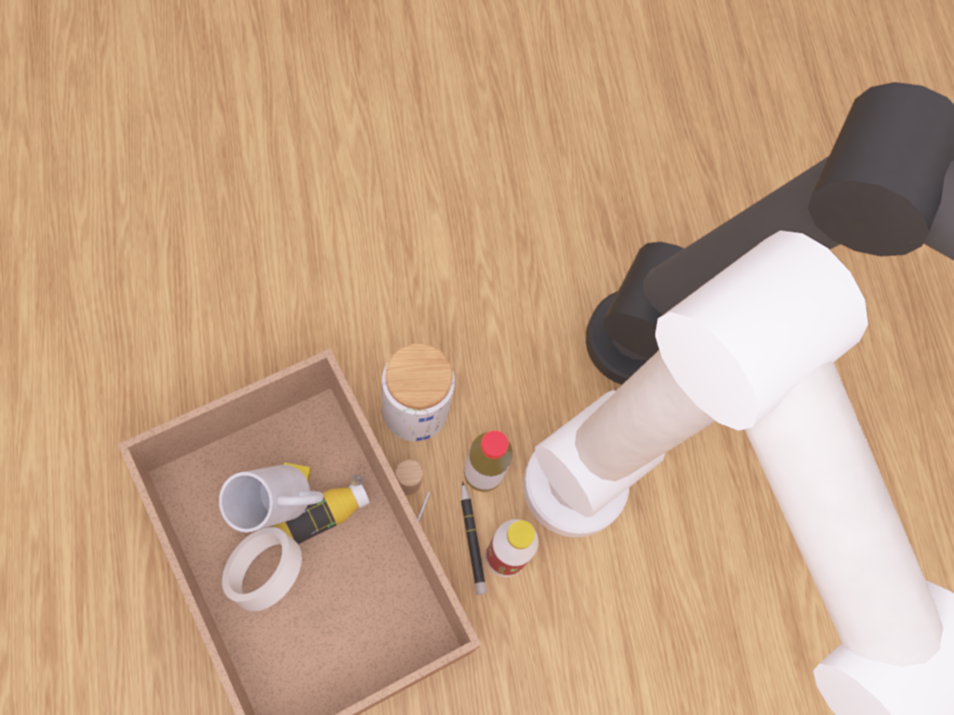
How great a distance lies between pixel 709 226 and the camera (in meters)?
1.487

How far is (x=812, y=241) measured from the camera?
73.0cm

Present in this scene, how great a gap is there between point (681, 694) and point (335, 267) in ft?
2.271

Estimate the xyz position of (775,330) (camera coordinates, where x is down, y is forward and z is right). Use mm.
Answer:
(-17, 699, 196)

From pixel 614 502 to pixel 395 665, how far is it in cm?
32.6

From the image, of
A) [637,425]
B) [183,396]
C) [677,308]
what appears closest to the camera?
[677,308]

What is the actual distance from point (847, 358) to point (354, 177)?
714mm

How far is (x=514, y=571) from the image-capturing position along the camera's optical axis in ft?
4.116

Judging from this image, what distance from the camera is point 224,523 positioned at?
128.6cm

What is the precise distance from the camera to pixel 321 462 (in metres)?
1.322

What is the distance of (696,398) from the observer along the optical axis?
2.535 feet

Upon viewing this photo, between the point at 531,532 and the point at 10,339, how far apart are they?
0.706 metres

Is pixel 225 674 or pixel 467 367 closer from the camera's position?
pixel 225 674

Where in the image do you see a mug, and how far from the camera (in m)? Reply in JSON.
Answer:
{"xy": [253, 501], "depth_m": 1.239}

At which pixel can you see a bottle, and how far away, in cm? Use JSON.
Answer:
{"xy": [325, 513], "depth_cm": 125.9}

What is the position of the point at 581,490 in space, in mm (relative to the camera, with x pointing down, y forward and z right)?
(141, 1134, 112)

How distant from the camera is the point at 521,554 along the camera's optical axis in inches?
46.63

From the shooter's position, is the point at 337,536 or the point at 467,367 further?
the point at 467,367

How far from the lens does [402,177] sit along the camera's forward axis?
1470 mm
